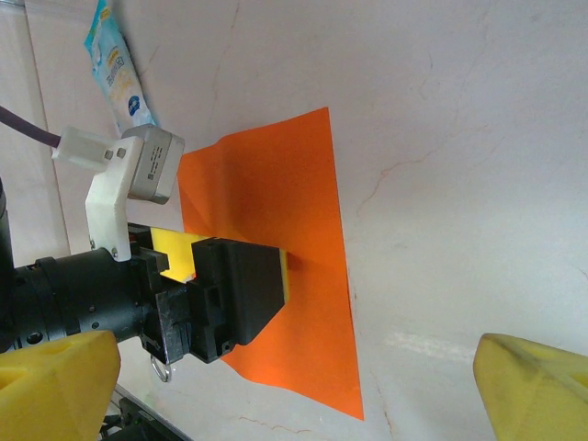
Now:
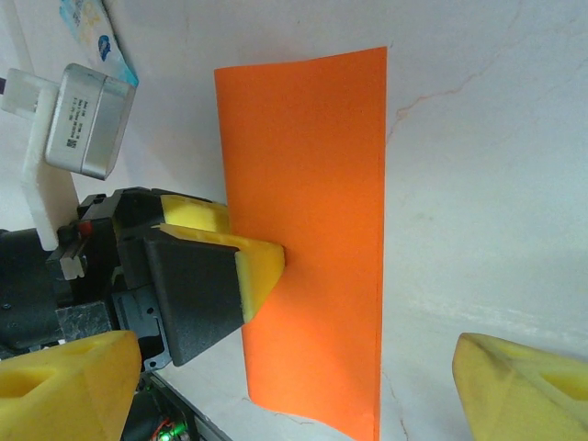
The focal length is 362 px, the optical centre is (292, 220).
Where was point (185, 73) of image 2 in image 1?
[209, 131]
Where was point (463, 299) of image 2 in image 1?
[430, 305]
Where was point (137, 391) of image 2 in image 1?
[125, 426]
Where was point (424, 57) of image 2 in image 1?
[399, 137]
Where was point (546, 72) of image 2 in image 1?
[474, 152]
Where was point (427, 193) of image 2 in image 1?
[403, 229]
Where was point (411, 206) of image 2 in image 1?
[392, 238]
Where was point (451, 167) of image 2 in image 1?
[419, 211]
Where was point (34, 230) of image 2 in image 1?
[94, 252]
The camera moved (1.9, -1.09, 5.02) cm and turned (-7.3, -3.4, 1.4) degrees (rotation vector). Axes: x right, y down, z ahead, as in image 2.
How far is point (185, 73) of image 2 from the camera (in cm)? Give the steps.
In image 1: (209, 131)
Lens distortion: small
Without the rotation = (209, 131) rotated by (7.3, 3.4, -1.4) degrees = (226, 84)
Shift in x = 226 − 185 = 41 px
Pixels from centre = 226 − 292 = -66 px
Depth = (focal length × move right − pixels from centre × move ahead) ÷ shift = (362 × 1.9 − (-66) × 5.02) ÷ 41 = (687.8 − (-331.32)) ÷ 41 = 1019.12 ÷ 41 = 24.9 cm
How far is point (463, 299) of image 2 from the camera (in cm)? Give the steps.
In image 1: (430, 305)
Lens distortion: small
Without the rotation = (430, 305) rotated by (7.3, 3.4, -1.4) degrees = (453, 255)
Shift in y = 255 − 299 = -44 px
Pixels from centre = 255 − 220 = 35 px
Depth = (focal length × move down − pixels from centre × move ahead) ÷ shift = (362 × (-1.09) − 35 × 5.02) ÷ (-44) = (-394.58 − 175.7) ÷ (-44) = -570.28 ÷ (-44) = 13.0 cm
